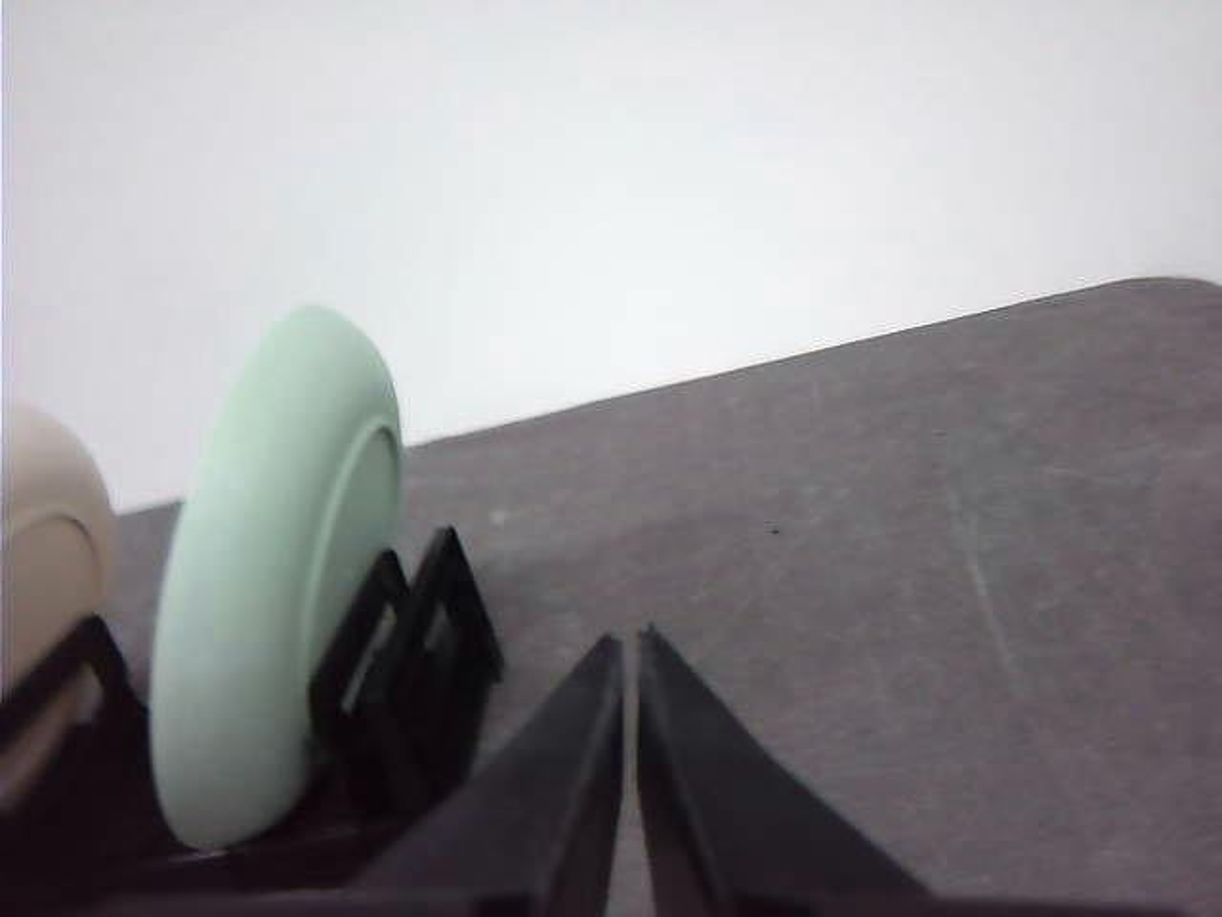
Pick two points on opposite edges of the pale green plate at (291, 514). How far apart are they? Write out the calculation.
Actual span ≈ 17.4 cm
Edge pixels: (179, 835), (354, 330)
Span in pixels = √((354 - 179)² + (835 - 330)²) = 534 px
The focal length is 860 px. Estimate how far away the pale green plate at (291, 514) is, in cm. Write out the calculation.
Depth = focal length · actual span / span in pixels = 860 · 17.4 / 534 = 28.0 cm
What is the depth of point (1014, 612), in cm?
36.3
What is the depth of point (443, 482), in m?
0.656
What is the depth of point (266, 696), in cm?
25.9
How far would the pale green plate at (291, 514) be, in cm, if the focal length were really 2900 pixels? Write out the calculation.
Depth = focal length · actual span / span in pixels = 2900 · 17.4 / 534 = 94.5 cm
